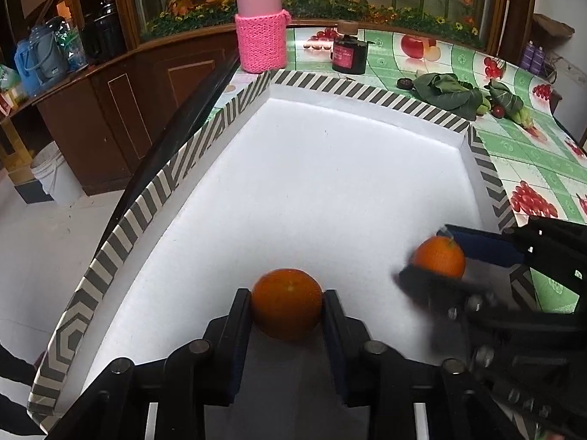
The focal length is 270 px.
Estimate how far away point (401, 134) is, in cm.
24.3
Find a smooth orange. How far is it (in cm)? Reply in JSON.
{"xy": [286, 309], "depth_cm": 10.2}
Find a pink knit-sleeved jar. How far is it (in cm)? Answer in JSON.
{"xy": [260, 31], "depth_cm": 30.4}
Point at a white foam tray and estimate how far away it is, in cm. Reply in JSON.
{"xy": [332, 160], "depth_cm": 21.3}
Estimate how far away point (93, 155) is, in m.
1.087
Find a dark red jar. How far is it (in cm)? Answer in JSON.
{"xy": [349, 54], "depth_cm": 33.5}
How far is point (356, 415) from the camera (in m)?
0.106
